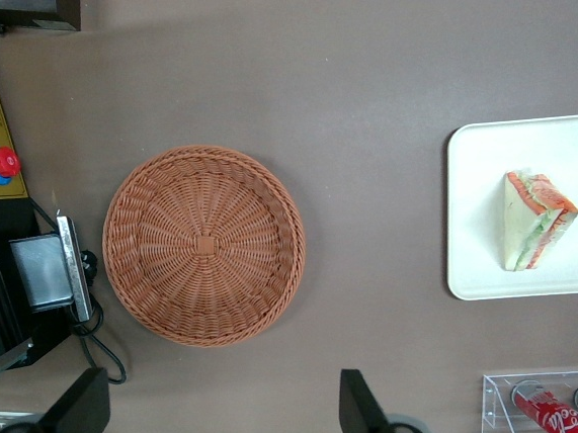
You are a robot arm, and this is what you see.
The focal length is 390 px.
Question: From the wrist camera, does the wicker basket at (205, 243) show up left or right of the gripper? Use a full sentence.
Answer: The lateral correction needed for the wicker basket at (205, 243) is to the left.

Question: Give me the depth of the wicker basket at (205, 243). No need to be exact. Use a full sentence.
Answer: The estimated depth of the wicker basket at (205, 243) from the camera is 24 inches.

